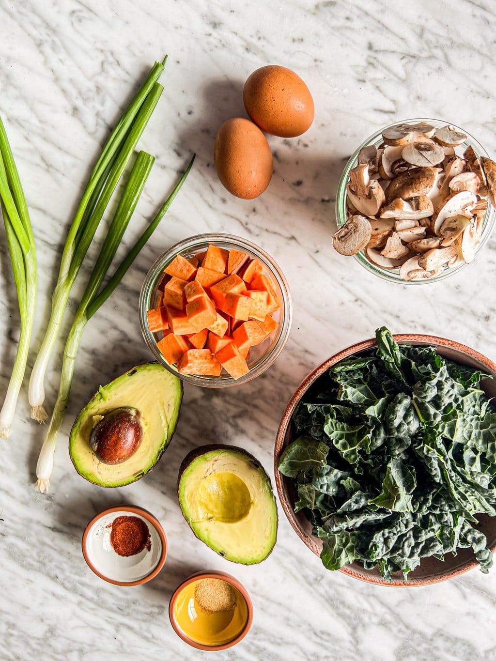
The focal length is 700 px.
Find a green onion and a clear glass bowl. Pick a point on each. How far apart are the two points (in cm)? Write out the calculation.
Green onion: pixel (92, 221), depth ≈ 49.8 cm
Clear glass bowl: pixel (256, 353), depth ≈ 49.1 cm
Offset in the image plane ≈ 14.9 cm
Depth offset = 49.8 - 49.1 = 0.7 cm
Straight-line distance = √(offset in the image plane² + depth offset²) = √(14.9² + 0.7²) = 14.9 cm
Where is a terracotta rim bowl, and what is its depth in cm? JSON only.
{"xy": [150, 524], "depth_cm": 51.0}
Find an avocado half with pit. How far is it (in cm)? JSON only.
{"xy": [126, 426], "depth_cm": 46.4}
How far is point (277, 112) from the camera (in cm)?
46.1
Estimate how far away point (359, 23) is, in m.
0.498
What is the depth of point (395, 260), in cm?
46.1
